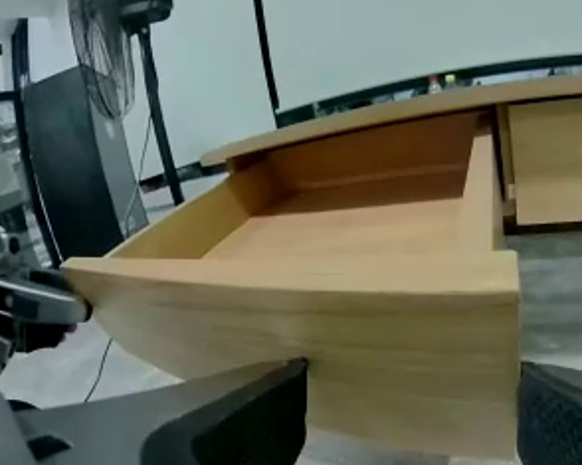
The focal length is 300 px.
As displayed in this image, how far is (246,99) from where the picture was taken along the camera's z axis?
1598 millimetres

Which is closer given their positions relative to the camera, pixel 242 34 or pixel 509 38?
pixel 509 38

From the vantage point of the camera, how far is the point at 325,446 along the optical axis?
1.438ft

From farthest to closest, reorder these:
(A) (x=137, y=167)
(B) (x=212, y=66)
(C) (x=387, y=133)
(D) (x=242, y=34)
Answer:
(A) (x=137, y=167) → (B) (x=212, y=66) → (D) (x=242, y=34) → (C) (x=387, y=133)

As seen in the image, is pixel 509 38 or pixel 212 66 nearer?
pixel 509 38

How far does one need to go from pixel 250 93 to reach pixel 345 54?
0.584 m

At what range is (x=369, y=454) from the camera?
15.41 inches

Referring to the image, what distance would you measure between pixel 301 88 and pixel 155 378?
1265mm

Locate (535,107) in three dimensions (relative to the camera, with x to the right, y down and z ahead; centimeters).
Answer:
(19.6, -10.9, 18.2)

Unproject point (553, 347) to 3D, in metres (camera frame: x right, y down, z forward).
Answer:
(0.472, 0.233, 0.398)

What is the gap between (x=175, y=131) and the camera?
6.774 feet

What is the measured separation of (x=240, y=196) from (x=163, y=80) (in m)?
1.999

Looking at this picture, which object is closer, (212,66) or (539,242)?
(539,242)

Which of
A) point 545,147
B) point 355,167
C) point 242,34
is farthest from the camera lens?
point 242,34

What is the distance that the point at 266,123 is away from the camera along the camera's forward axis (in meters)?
1.571

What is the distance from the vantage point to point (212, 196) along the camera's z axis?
15.84 inches

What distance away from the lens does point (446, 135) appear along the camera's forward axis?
31.6 centimetres

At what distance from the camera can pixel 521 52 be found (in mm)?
751

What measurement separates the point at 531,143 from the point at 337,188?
0.879ft

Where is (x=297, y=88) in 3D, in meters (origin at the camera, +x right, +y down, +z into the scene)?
(0.003, -0.681, 1.380)

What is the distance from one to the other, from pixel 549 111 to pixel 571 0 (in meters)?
1.081

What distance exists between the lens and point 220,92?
5.553 ft

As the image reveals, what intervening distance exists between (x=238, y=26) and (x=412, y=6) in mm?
936
